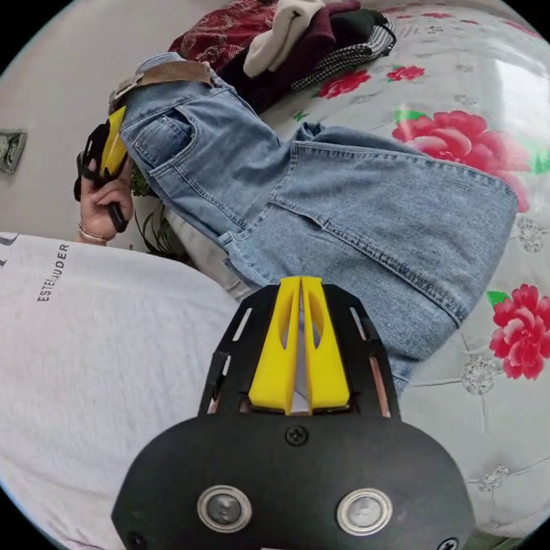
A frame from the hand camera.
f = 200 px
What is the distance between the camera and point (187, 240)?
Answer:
22.7 in
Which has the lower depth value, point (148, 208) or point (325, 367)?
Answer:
point (325, 367)
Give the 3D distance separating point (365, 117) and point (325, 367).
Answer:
13.3 in
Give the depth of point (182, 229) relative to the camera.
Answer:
25.7 in
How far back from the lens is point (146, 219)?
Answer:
37.2 in
